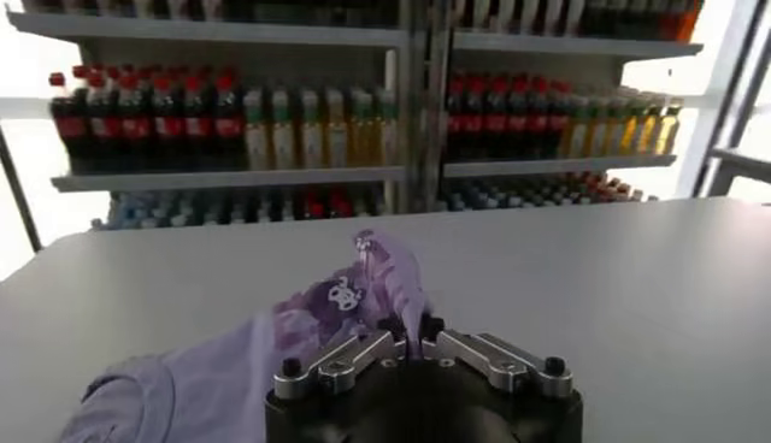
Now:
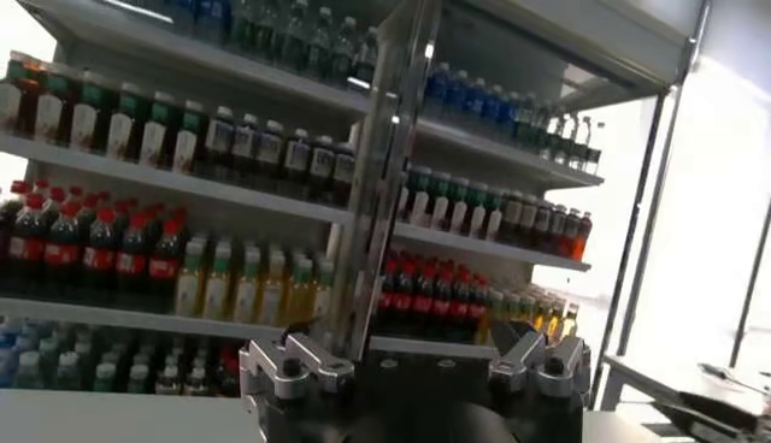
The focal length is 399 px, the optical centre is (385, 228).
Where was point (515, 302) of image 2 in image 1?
[602, 107]
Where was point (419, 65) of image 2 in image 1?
out of view
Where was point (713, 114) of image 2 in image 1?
out of view
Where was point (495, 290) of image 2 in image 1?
[578, 96]
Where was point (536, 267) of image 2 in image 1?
[628, 64]
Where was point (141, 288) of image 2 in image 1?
[215, 149]
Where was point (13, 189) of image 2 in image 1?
[75, 74]
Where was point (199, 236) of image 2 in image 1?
[253, 89]
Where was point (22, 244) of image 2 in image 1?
[102, 124]
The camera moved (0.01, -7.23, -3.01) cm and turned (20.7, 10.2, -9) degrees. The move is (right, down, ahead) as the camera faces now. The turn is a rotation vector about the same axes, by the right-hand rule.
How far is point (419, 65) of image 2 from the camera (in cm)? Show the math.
In image 1: out of view, so can't triangulate
Depth: about 104.9 cm
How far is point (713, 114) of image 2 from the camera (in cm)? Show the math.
In image 1: out of view, so can't triangulate
Depth: about 244.5 cm
